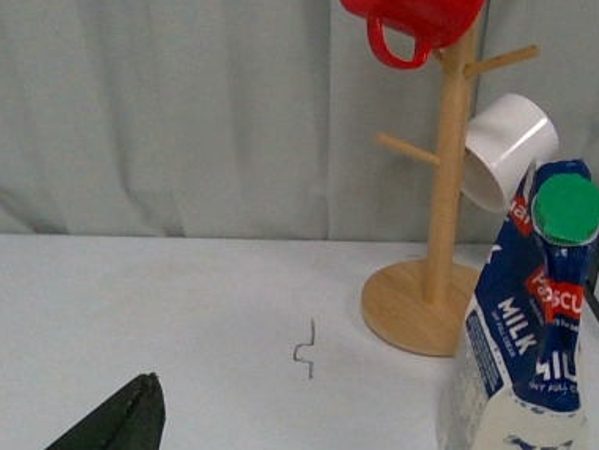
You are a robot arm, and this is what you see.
In an image editor, if I drag the green cap at (569, 202) horizontally until it overlaps the gripper, which direction, right or left, do I drag? Answer: left
Turn this picture through a full turn: is the milk carton at (514, 431) then on the right or left of it? Answer: right
Does moving the green cap at (569, 202) to the image centre require increasing its x-coordinate? Answer: no
